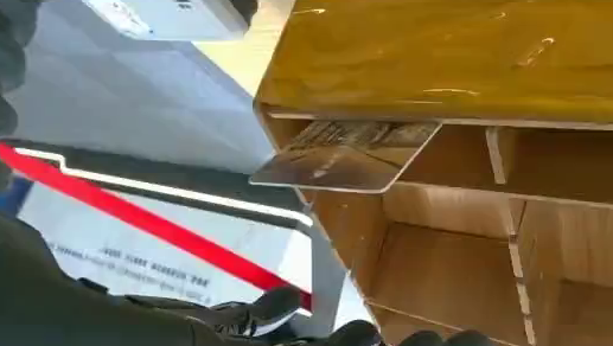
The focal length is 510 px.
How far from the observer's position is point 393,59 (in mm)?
182

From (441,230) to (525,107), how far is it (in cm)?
14.6

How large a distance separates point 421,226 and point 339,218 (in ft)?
0.182

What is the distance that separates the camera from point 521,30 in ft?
0.512

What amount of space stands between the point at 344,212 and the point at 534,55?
0.139m

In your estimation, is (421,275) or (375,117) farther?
(421,275)

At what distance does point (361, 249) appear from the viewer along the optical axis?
0.280 m

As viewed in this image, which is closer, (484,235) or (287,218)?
(484,235)

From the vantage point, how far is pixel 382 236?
0.296 meters

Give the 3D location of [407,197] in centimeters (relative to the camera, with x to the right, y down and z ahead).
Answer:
(5.6, 1.4, 27.9)

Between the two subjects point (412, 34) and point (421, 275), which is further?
point (421, 275)

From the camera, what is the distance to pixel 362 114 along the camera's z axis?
186 millimetres

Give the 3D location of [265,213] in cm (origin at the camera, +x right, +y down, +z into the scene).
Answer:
(-27.4, 28.5, 355.8)

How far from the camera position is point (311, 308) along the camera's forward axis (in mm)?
1298

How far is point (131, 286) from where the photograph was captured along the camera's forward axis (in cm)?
376.7

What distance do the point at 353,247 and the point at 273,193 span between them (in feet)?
10.933

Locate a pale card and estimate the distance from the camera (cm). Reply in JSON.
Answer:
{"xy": [346, 155], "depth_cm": 16.8}

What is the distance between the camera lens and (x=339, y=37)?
20.3cm
